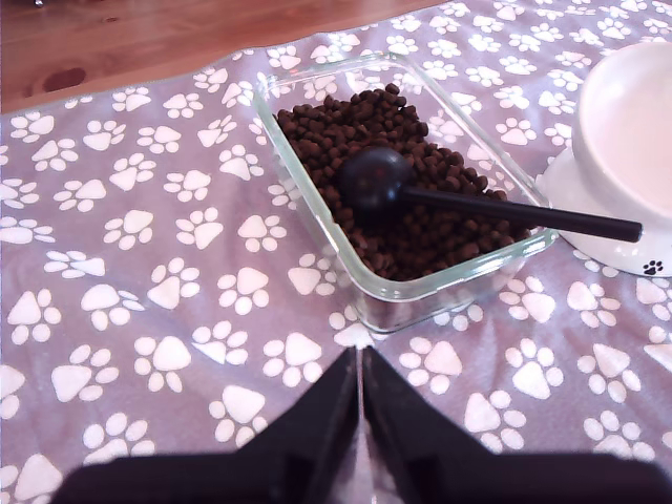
<question>From the camera's point of view, which is nearer: the surface at (413,192) or the bowl seen at (630,138)?</question>
<answer>the surface at (413,192)</answer>
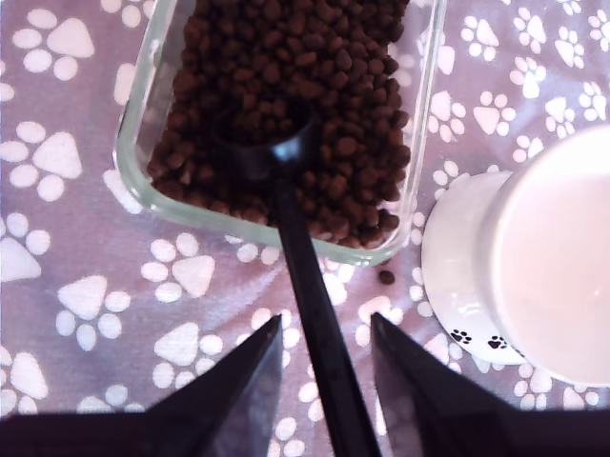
<question>From the camera's point of view, which is nearer: the cat food seen at (315,87) or the black spoon seen at (286,204)?</question>
<answer>the black spoon</answer>
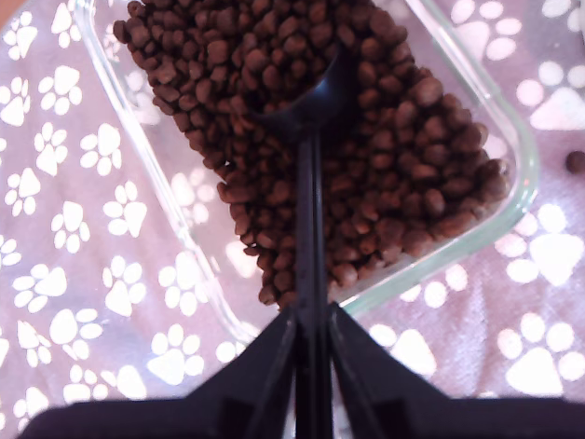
<question>From the camera's point of view, which is nearer: the surface at (235,317) or the cat food seen at (367,173)?</question>
<answer>the cat food seen at (367,173)</answer>
